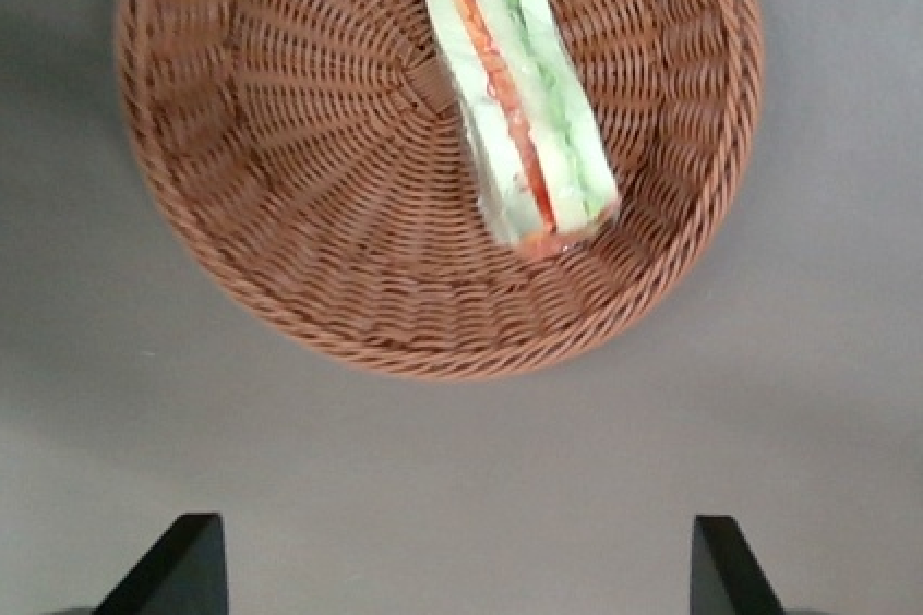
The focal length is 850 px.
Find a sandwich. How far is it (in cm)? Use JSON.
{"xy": [548, 193], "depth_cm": 33.7}
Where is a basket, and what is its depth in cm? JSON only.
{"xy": [291, 116], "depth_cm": 44.0}
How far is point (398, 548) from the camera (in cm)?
54.2
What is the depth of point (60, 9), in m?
0.425
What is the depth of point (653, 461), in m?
0.515
